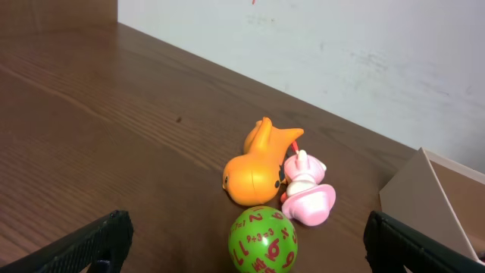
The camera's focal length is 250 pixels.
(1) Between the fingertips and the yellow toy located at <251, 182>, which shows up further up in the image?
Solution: The yellow toy located at <251, 182>.
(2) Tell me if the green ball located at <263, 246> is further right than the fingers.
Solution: Yes.
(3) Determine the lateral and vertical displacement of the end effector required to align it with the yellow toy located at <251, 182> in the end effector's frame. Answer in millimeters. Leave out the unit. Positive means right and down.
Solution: [8, 93]
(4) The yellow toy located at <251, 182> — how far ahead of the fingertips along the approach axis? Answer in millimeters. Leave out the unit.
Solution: 153
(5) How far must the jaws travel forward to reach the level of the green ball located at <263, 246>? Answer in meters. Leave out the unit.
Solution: 0.08
